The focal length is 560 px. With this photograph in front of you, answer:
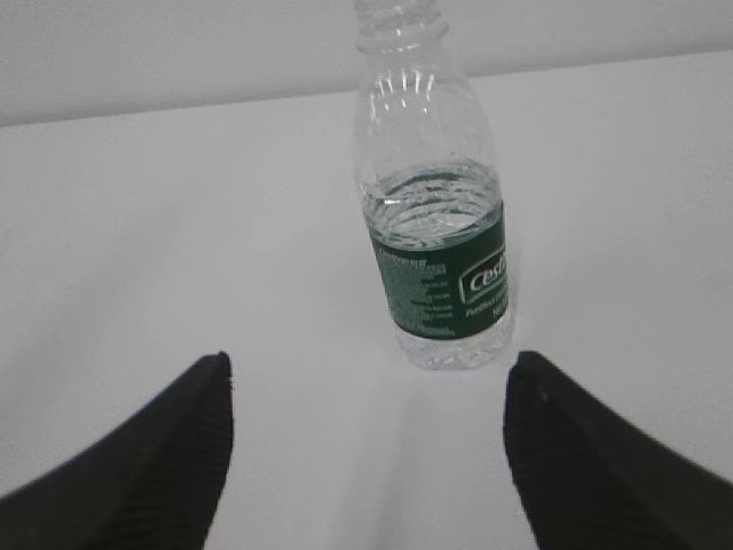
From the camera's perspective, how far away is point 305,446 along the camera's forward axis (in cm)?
25.9

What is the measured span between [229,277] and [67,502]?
312 mm

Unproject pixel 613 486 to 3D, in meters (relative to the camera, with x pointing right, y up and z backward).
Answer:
(0.031, -0.030, -0.073)

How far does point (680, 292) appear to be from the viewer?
0.28 meters

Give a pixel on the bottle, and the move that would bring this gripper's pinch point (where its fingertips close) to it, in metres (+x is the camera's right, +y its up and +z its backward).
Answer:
(442, 229), offset (0.030, 0.035, -0.101)

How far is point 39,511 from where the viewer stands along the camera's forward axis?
6.6 cm

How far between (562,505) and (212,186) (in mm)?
437

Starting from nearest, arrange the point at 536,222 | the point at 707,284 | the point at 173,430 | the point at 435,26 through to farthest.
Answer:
the point at 173,430
the point at 435,26
the point at 707,284
the point at 536,222

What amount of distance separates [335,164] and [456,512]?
12.19 inches

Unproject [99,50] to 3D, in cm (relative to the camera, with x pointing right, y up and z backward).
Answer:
(-30.0, 22.5, -63.0)

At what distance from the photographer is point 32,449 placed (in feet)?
0.96

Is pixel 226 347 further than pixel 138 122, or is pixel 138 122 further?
pixel 138 122

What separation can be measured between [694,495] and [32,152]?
0.72 metres

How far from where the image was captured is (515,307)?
297 mm

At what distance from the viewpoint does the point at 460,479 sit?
0.754 ft

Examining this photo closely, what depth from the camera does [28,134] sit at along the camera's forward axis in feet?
2.26

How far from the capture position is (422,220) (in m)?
0.22

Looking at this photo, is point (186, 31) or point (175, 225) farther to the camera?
point (186, 31)
